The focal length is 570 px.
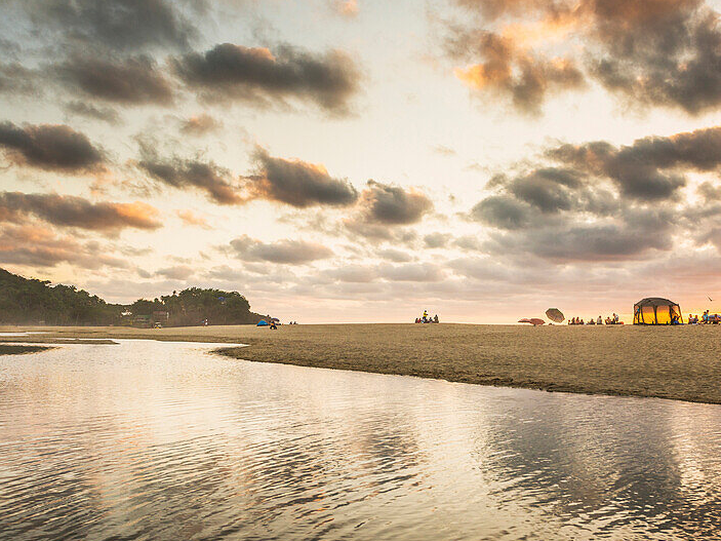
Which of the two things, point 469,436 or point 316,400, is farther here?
point 316,400

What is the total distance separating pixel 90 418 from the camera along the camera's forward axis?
61.0 feet

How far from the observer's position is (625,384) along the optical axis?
25.3m

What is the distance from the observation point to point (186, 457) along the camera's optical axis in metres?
13.2

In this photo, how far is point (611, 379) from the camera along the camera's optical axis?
26905 millimetres

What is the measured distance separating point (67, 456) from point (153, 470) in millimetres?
2672

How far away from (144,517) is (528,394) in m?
18.1

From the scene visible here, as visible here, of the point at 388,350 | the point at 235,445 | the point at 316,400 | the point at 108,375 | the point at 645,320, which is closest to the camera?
the point at 235,445

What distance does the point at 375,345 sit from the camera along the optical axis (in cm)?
5596

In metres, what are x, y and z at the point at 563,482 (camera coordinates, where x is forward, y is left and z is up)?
(10.48, -3.89, -4.06)

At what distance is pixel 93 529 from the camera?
8.50 metres

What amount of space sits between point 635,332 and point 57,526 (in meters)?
57.4

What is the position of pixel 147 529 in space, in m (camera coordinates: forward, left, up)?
(8.47, 3.06, -3.76)

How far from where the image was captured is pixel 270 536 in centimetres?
801

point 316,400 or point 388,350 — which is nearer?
point 316,400

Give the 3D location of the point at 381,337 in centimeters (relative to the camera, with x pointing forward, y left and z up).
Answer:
(7129, -278, -850)

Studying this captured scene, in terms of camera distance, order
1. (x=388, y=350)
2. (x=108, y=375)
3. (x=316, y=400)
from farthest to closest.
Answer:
1. (x=388, y=350)
2. (x=108, y=375)
3. (x=316, y=400)

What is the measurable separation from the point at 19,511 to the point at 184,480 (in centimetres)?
269

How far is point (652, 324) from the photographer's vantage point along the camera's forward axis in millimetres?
70425

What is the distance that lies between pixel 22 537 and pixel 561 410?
16043mm

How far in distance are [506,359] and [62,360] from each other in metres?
32.3

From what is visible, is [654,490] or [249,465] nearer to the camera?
[654,490]

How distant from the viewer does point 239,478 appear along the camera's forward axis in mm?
11329
